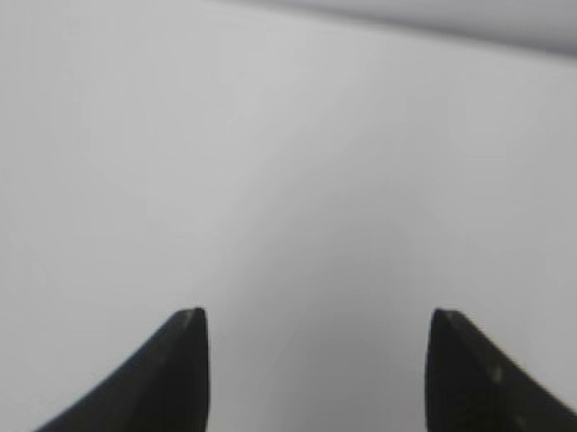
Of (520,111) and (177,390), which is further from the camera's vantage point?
(520,111)

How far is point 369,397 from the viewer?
0.228m

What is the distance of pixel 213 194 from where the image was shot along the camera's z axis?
271 millimetres

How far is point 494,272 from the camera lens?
0.244 metres

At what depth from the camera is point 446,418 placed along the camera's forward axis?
0.351ft

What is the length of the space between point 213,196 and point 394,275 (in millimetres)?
86

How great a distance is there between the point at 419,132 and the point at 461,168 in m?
0.025

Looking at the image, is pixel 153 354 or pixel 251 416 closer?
pixel 153 354

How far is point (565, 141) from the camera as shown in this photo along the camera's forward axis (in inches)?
10.19

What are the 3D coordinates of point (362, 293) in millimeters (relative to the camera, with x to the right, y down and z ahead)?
(29, 31, 245)

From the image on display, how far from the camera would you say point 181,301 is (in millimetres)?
254

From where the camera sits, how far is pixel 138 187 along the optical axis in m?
0.277

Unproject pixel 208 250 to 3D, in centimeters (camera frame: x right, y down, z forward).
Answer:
(-3.4, 1.5, 26.1)

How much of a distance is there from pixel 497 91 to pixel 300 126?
9.0 cm

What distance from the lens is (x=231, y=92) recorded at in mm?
291

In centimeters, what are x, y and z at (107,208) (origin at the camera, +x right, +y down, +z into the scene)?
(-8.0, -0.3, 27.5)

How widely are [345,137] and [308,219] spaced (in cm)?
4.3

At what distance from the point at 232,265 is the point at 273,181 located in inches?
1.65

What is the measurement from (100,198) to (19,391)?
8.5 centimetres

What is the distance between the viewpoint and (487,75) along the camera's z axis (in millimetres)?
276

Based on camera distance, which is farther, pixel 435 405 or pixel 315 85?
pixel 315 85
